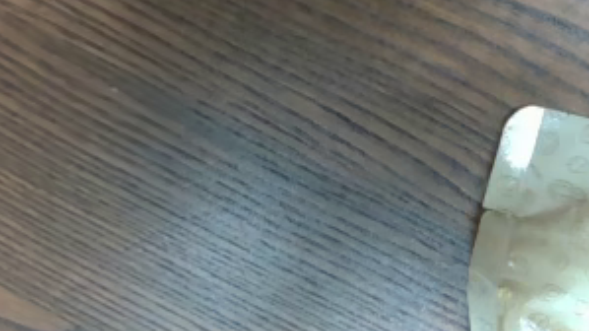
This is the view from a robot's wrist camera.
Estimate how far from the lens the spot at x=392, y=308 is. I need it in centimetres.
18.7cm
Report the depth value at the spot at x=6, y=263. I need it in centimetres.
21.3cm
From the camera, how far is the spot at x=523, y=18? I need it in centimetres.
14.8cm
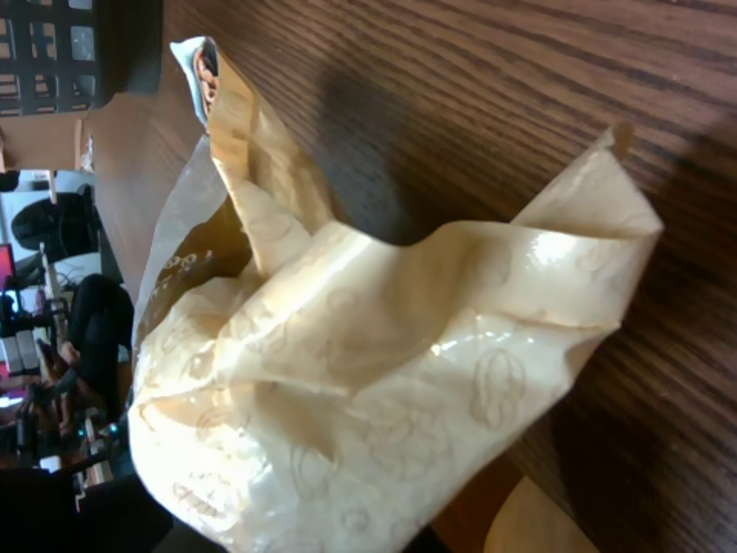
Estimate how far from the lens the spot at x=660, y=132 is. I need it in centimetres.
9.6cm
Report the depth value at the spot at x=452, y=458. I need it in centimetres.
6.9cm
From the camera, how far is the packet at x=355, y=354? I need it in centimetres.
6.9cm
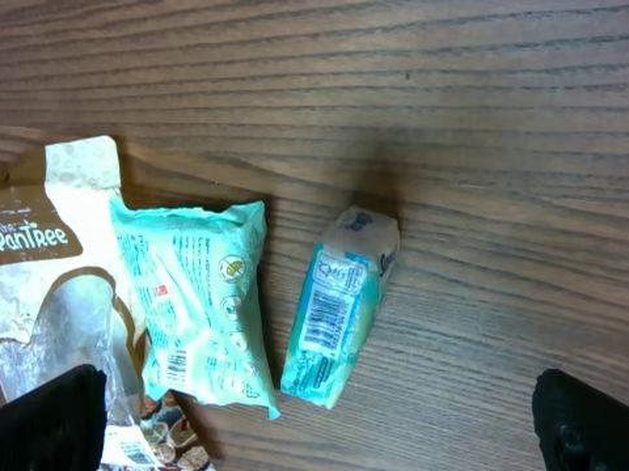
Estimate how far from the lens the barcoded teal packet at x=341, y=314 is. I need it in centimetres.
15.9cm
Report the depth value at the spot at x=482, y=119. I need it in centimetres.
16.8cm
From the camera, how far is the spot at x=22, y=298? I need it in centimetres.
26.9cm
